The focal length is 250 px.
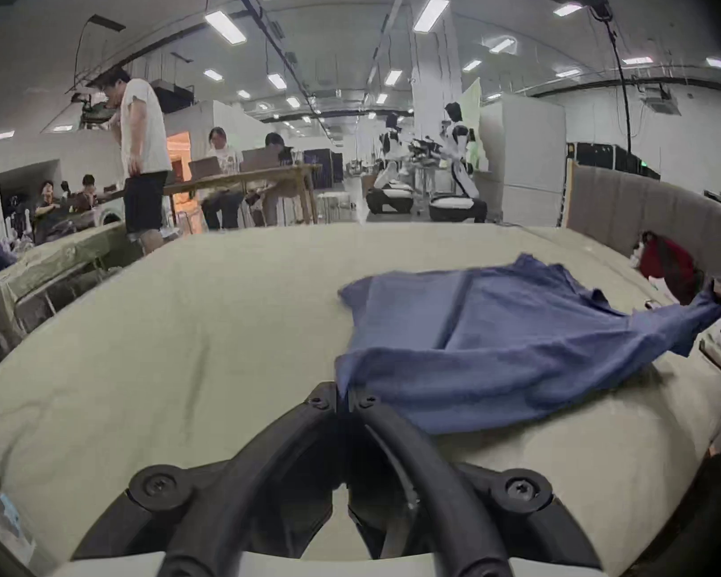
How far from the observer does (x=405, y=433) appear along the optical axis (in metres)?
0.073

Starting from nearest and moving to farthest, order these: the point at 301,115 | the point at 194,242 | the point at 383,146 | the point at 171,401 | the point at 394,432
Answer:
the point at 394,432 < the point at 171,401 < the point at 194,242 < the point at 383,146 < the point at 301,115

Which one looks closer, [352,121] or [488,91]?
[488,91]

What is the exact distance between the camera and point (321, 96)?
6.376 meters

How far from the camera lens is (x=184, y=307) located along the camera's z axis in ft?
1.387

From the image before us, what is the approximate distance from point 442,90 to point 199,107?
6.031m

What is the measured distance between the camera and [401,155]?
128.41 inches

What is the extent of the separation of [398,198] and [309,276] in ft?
10.903

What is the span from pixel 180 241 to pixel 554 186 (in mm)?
3911

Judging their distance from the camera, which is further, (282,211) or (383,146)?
(383,146)

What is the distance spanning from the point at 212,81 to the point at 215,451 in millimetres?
8352

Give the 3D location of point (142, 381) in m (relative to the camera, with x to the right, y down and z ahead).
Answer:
(-0.291, 0.133, 0.243)

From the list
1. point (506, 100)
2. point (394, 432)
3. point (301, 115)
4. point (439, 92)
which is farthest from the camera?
point (301, 115)

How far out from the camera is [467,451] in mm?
194

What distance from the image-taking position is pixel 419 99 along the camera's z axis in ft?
15.099

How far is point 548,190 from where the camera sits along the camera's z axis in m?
2.600

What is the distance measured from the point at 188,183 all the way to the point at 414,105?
17.348ft

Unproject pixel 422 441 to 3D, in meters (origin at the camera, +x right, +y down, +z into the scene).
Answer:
(0.020, 0.048, 0.070)

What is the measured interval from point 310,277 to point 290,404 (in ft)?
1.082

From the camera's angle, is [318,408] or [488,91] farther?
[488,91]

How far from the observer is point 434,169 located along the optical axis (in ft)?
11.258

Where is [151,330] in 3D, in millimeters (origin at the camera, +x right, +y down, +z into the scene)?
(-369, 81, 345)

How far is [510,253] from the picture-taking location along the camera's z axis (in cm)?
68.0
